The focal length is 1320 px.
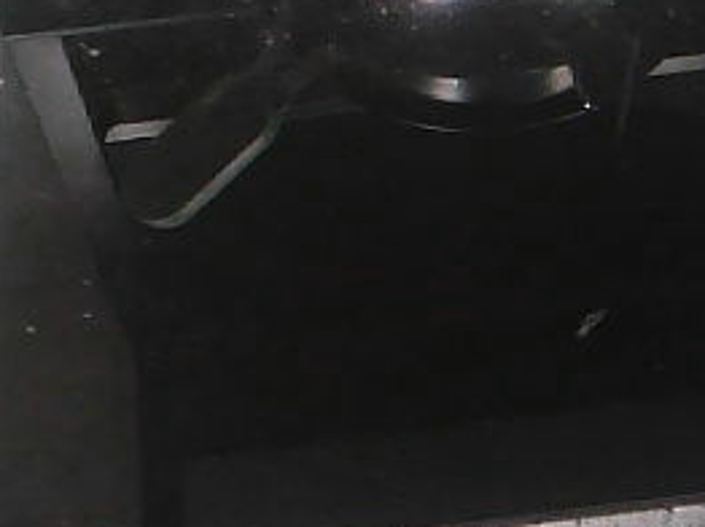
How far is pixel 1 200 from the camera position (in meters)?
0.34

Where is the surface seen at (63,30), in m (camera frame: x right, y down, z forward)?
(-0.081, -0.065, 0.372)

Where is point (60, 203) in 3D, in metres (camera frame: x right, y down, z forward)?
(-0.075, -0.016, 0.343)

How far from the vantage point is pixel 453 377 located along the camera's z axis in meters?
0.31

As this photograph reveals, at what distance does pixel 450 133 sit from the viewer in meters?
0.35

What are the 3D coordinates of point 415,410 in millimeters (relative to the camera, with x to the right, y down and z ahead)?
(15, 34, 307)

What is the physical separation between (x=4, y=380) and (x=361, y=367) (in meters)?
0.09

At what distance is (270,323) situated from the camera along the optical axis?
32.1cm

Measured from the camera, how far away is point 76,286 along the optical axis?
0.33 m

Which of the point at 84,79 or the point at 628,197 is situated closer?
the point at 628,197

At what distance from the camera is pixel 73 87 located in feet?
1.19

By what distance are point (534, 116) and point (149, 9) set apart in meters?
0.11

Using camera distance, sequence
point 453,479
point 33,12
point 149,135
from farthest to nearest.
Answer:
point 33,12 > point 149,135 > point 453,479

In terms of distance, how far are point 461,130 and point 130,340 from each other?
4.00 inches

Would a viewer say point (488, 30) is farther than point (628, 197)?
Yes

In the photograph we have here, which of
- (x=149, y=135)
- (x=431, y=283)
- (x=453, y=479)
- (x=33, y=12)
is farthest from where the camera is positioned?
(x=33, y=12)

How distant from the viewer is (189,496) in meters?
0.30

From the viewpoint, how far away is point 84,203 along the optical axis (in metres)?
0.34

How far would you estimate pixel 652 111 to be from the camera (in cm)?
34.6

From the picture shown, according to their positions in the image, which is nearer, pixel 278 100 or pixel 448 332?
pixel 448 332

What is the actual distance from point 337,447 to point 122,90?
4.78 inches

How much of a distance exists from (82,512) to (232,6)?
0.15 m

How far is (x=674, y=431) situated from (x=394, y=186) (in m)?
0.09
